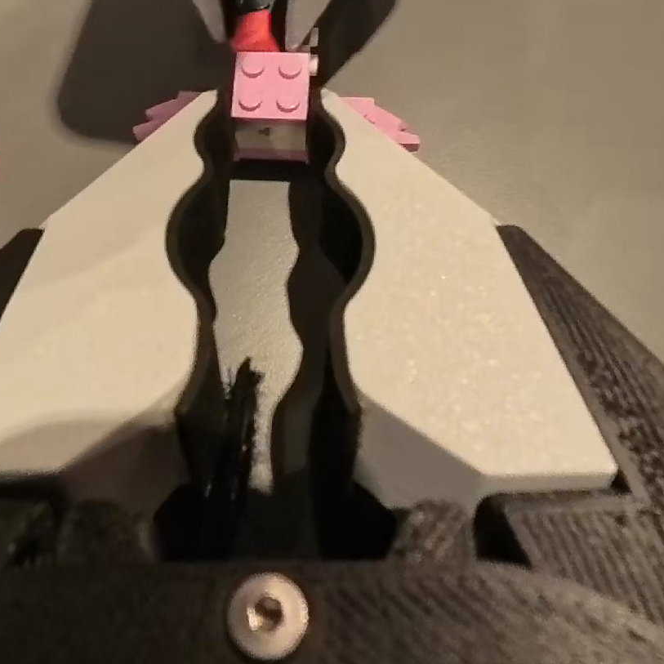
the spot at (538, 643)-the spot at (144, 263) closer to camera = The spot at (538, 643)
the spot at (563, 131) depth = 164 mm
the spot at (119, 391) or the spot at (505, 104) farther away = The spot at (505, 104)
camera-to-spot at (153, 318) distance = 81 mm
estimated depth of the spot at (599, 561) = 67 mm
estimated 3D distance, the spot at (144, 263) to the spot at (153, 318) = 10 mm
